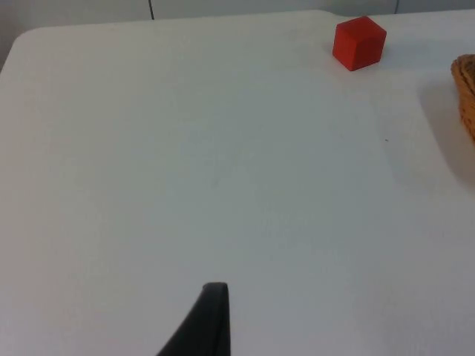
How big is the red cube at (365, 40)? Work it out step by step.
Actual size ≈ 7.3 cm
Opposite edges: (332, 51), (385, 35)
Apparent size = sqrt((385 - 332)^2 + (51 - 35)^2) = 55 px
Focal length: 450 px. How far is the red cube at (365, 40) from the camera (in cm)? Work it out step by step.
Depth = focal length * actual size / apparent size = 450 * 7.3 / 55 = 59.7 cm
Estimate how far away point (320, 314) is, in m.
0.409
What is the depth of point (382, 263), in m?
0.441
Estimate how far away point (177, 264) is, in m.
0.444
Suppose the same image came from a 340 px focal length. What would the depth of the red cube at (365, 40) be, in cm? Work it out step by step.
Depth = focal length * actual size / apparent size = 340 * 7.3 / 55 = 45.1 cm
